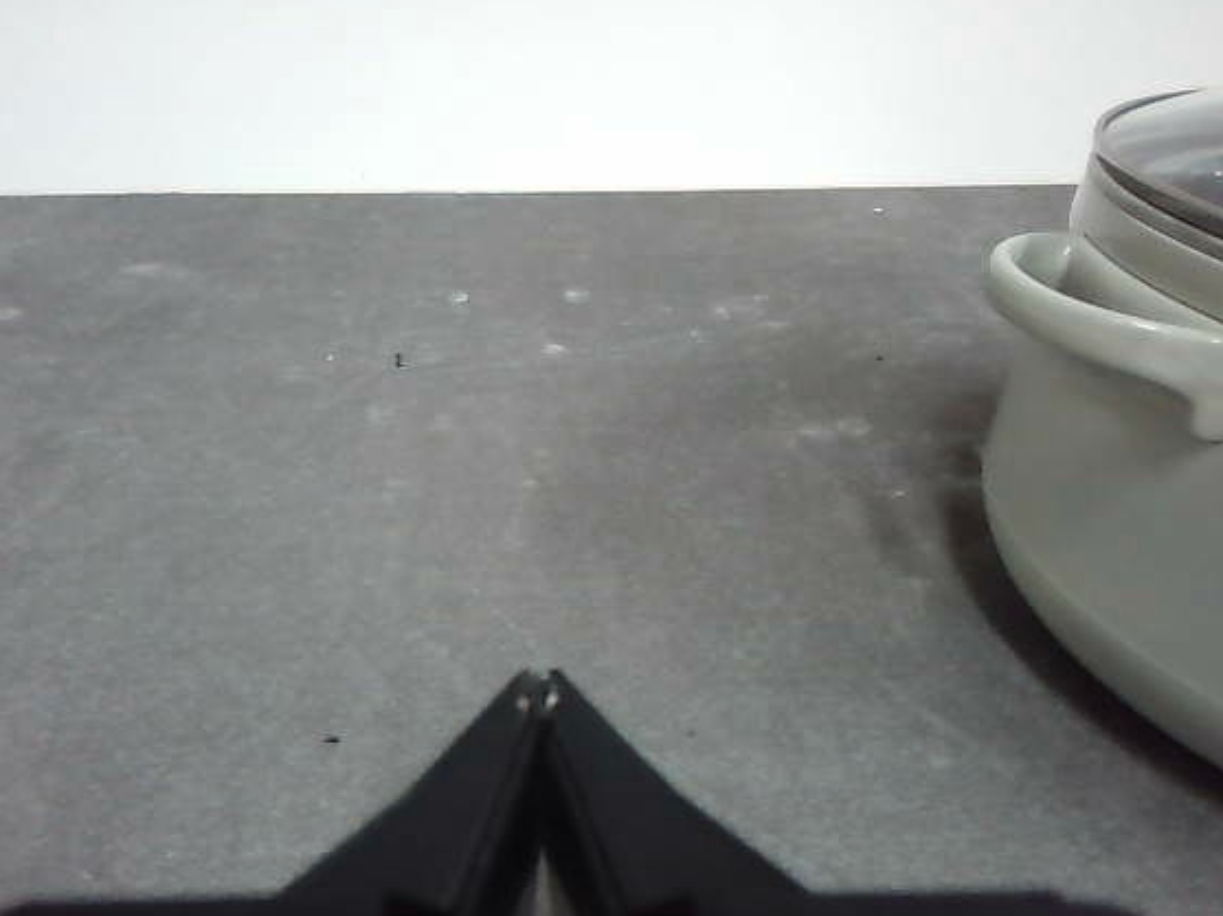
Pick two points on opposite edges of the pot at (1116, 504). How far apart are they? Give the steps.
Physical span ~ 17.5 cm
Edges: (1103, 115), (1103, 684)
Span in pixels = 684 - 115 = 569 px
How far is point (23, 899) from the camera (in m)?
0.24
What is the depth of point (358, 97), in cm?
69.6
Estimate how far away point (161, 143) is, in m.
0.71
